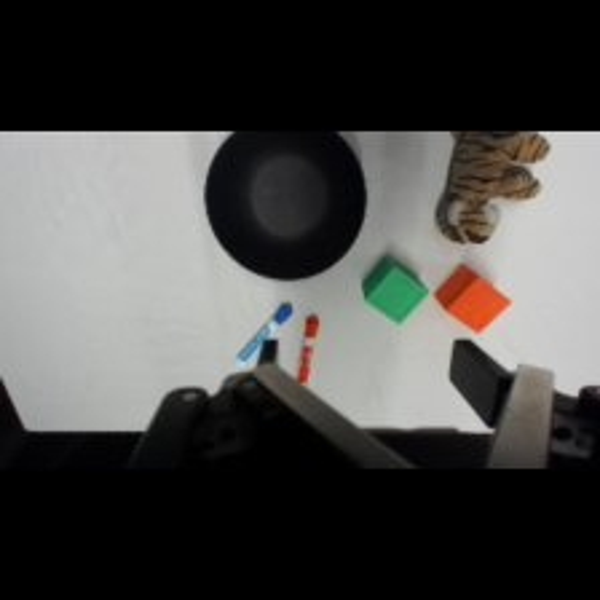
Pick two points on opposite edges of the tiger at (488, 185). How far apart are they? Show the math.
True span ≈ 9.1 cm
Edges: (449, 177), (533, 196)
Span in the image = √((533 − 449)² + (196 − 177)²) = 86 px
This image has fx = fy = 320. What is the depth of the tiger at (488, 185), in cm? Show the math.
Distance = focal length × true span / span in the image = 320 × 9.1 / 86 = 33.9 cm
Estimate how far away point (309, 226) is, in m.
0.414
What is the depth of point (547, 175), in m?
0.376
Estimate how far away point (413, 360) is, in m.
0.484
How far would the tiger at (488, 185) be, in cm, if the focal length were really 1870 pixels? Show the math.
Distance = focal length × true span / span in the image = 1870 × 9.1 / 86 = 197.9 cm
